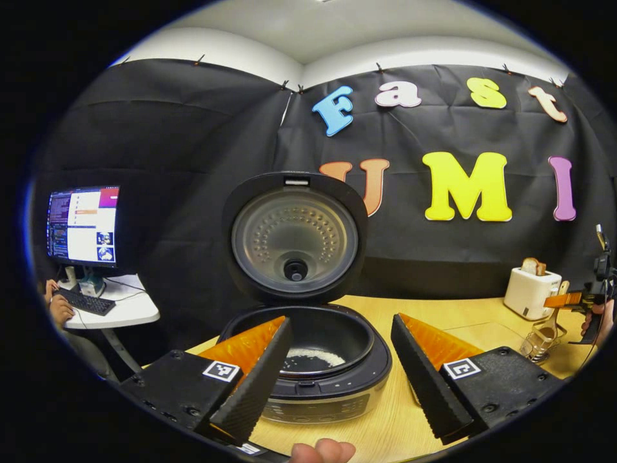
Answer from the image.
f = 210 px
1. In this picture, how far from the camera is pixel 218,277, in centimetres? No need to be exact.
89
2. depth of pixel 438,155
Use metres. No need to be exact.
0.58
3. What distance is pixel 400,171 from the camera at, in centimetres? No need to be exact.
69
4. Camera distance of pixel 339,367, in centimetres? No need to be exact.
16
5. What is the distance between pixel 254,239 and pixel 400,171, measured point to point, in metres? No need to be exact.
0.64
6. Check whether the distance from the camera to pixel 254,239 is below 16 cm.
Nope.
